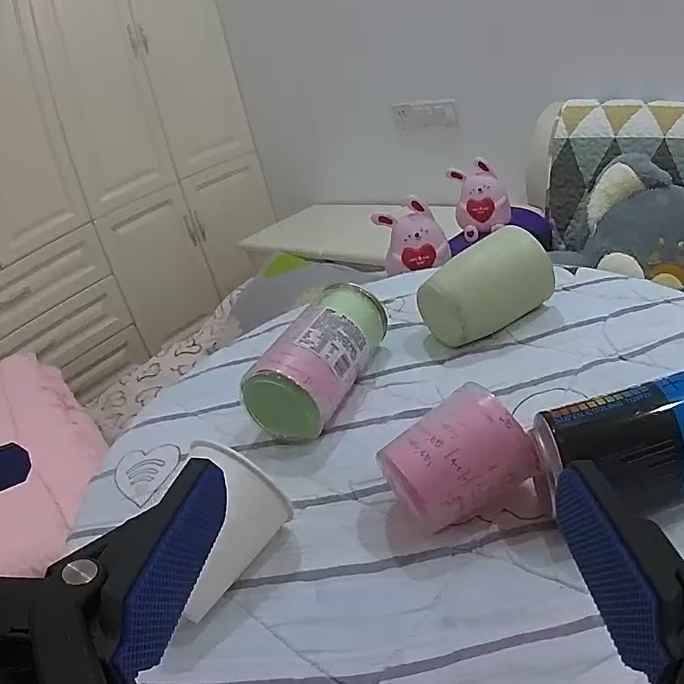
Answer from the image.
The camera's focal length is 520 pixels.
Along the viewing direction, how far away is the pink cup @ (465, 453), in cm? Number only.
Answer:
25.3
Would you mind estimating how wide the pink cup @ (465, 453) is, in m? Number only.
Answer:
0.071
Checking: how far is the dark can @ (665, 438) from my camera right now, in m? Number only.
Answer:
0.221
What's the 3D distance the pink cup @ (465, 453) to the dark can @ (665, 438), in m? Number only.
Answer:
0.101
